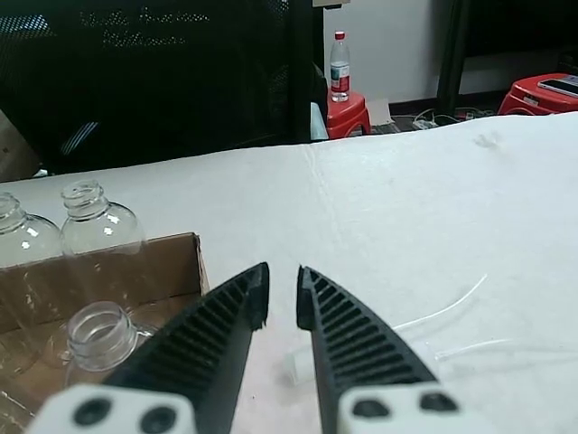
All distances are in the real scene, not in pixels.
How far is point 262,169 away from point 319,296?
318 mm

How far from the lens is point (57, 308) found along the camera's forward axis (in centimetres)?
24.0

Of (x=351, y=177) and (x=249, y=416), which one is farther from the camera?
(x=351, y=177)

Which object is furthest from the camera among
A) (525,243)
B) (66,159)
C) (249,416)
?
(66,159)

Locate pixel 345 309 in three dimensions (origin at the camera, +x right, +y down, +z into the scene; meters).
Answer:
(0.013, 0.025, 0.112)

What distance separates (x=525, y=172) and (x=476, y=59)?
194.1 cm

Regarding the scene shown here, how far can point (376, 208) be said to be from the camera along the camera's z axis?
35.9cm

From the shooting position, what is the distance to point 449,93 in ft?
6.675

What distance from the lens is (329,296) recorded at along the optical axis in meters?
0.121

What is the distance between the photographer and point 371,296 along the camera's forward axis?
27.9 cm

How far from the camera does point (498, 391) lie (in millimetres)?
219

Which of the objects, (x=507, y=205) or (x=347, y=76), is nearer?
(x=507, y=205)

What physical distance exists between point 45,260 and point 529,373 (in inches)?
10.50

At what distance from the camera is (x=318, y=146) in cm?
45.6

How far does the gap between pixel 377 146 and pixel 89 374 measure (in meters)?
0.342

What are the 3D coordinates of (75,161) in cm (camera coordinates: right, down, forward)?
(-33.3, -8.4, 61.5)

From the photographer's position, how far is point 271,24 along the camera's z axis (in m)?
0.500

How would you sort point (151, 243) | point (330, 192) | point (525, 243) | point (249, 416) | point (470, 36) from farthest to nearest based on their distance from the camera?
point (470, 36), point (330, 192), point (525, 243), point (151, 243), point (249, 416)

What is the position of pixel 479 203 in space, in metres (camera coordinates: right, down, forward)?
(0.158, -0.012, 0.354)

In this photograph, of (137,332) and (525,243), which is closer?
(137,332)

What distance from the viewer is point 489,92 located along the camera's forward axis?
7.108 feet

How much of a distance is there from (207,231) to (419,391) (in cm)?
29.0

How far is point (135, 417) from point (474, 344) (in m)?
0.224
